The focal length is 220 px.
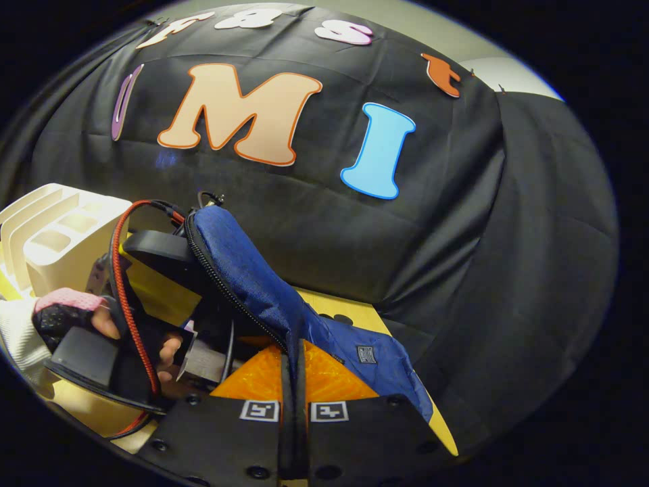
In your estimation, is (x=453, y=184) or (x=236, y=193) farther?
(x=453, y=184)

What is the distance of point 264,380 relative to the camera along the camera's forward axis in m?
0.081

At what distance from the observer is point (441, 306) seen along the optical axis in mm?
702

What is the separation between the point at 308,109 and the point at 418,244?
526 millimetres

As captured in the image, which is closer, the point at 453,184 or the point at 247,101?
the point at 247,101

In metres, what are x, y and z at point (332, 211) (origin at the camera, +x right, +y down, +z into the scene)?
(0.023, -0.094, 0.553)

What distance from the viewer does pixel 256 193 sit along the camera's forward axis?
0.512m

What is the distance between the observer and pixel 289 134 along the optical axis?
47.1 centimetres

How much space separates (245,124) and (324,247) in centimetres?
42.2

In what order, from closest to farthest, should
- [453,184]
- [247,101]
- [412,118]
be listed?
[247,101] → [412,118] → [453,184]

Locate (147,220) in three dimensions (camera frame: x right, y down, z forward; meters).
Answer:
(-0.527, -0.084, 0.486)

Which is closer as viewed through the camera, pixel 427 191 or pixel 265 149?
pixel 265 149

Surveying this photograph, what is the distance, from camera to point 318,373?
9.2 cm

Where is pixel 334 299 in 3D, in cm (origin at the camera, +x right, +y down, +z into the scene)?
(3.4, 18.9, 62.2)

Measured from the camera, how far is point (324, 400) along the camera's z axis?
2.74 inches

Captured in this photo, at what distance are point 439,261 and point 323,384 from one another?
67.8 cm

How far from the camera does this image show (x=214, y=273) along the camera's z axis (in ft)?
0.341

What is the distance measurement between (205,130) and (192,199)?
0.215 meters

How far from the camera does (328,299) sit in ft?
2.024

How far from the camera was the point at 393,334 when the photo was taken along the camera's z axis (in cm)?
71.2

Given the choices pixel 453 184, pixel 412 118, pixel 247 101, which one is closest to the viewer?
pixel 247 101

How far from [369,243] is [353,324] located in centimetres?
25.0

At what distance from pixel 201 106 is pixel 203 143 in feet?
0.406
